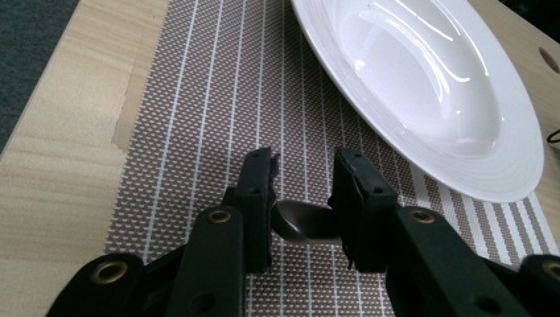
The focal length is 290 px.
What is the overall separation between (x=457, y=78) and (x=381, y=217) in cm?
20.6

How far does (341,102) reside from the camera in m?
0.17

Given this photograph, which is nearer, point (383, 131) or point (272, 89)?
point (383, 131)

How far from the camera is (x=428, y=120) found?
195 millimetres

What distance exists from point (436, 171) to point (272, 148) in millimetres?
74

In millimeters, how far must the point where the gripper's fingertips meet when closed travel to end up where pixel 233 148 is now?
34

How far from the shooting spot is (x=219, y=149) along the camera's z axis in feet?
0.40

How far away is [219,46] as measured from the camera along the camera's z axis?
14.4 centimetres

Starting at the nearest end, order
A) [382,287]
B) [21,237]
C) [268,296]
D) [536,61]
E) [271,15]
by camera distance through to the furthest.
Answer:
1. [21,237]
2. [268,296]
3. [382,287]
4. [271,15]
5. [536,61]

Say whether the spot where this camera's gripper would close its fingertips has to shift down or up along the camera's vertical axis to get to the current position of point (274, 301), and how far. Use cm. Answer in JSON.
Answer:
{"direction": "down", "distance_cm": 4.6}

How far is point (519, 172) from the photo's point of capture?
6.58 inches

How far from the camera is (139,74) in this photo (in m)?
0.12

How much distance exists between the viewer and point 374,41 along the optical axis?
0.674 feet

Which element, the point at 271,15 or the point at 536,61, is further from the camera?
the point at 536,61

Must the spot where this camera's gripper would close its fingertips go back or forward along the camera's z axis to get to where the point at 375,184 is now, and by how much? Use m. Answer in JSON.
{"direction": "back", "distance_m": 0.034}

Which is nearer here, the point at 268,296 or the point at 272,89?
the point at 268,296

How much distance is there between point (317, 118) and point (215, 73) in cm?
5.8

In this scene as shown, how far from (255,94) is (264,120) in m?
0.01

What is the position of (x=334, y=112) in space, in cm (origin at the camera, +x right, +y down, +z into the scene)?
(3.1, -2.6, 16.4)

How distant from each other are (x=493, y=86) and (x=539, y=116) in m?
0.16

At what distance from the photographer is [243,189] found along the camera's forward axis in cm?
7.8

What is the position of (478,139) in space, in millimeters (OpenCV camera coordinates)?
(131, -13, 188)

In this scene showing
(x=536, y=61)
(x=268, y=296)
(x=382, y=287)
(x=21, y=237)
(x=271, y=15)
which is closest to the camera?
(x=21, y=237)

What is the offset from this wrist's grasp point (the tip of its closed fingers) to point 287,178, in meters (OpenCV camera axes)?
(-0.006, 0.002, 0.018)

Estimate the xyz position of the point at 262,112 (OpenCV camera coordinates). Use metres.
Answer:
(-0.009, -0.022, 0.140)

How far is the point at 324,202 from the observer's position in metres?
0.14

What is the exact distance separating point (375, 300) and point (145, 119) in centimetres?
12.5
